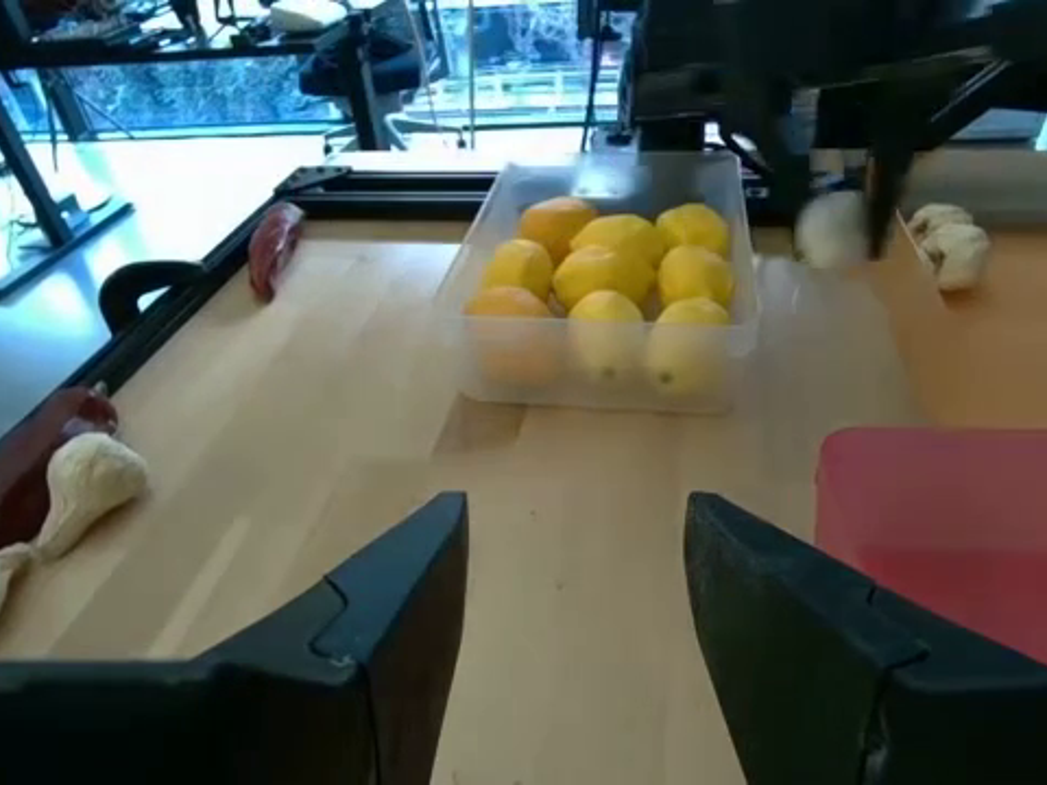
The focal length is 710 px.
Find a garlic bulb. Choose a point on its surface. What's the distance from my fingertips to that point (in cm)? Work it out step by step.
Where the fingertips would meet: at (584, 523), depth ~ 11.0 cm
Garlic bulb: at (99, 478), depth ~ 37.3 cm
Ahead = object depth - fingertip depth = 37.3 - 11.0 = 26.3 cm
Right of the fingertips ~ -23.3 cm
Down from the fingertips ~ 2.3 cm
Distance = sqrt(ahead**2 + right**2 + down**2) = sqrt(26.3**2 + (-23.3)**2 + 2.3**2) = 35.2 cm
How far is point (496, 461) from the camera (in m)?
0.402
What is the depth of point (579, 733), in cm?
27.8
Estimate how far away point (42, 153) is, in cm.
339.4
